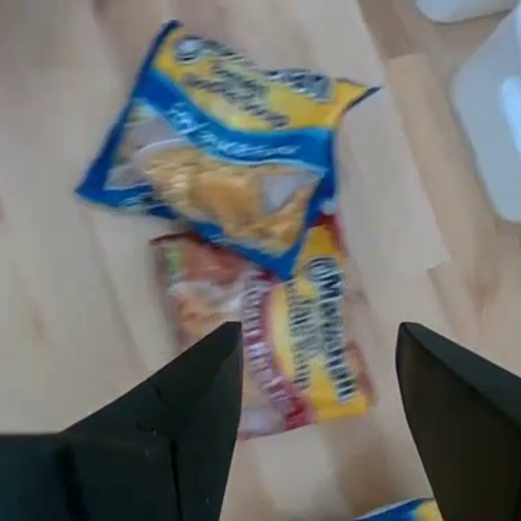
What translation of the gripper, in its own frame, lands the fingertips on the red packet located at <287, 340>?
6 millimetres left; 75 millimetres down; 131 millimetres forward

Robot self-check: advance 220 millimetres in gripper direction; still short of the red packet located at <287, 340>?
Nope

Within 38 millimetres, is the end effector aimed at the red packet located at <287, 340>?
Nope

